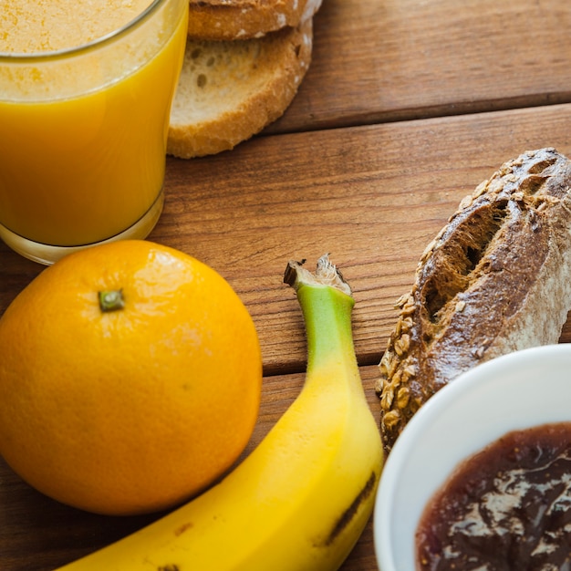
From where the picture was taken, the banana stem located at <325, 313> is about 0.392m away.
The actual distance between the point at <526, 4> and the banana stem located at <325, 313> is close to 0.153m.
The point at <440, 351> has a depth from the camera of 0.368m.
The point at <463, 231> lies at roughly 0.392m from the camera.
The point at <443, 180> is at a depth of 0.438m.
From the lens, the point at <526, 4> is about 0.479m away.
